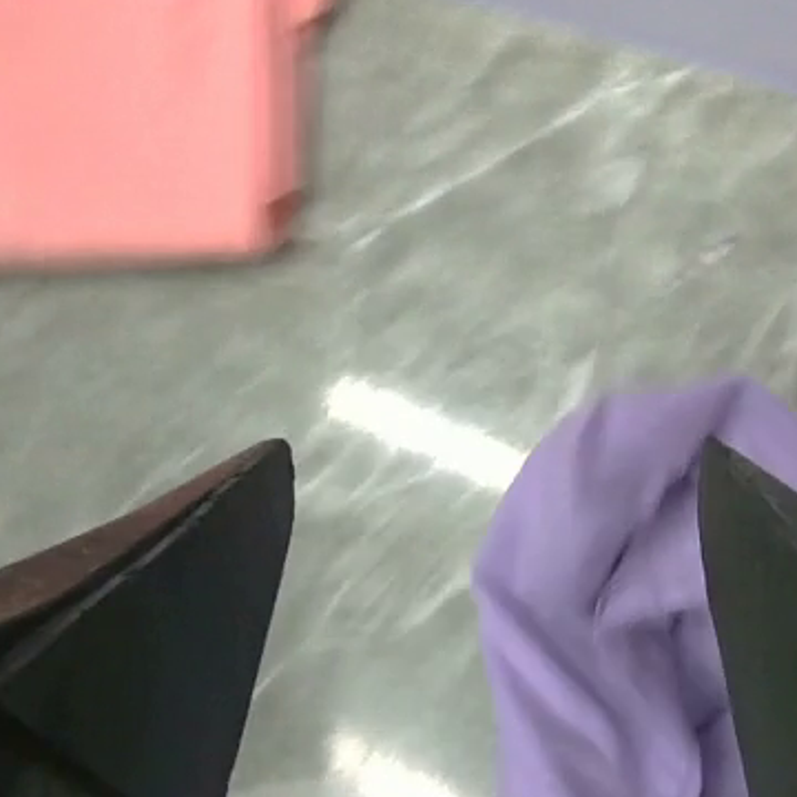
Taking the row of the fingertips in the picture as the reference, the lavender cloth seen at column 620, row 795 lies below it.
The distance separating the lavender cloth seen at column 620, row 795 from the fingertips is 29.9 cm.
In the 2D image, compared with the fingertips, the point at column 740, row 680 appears lower.
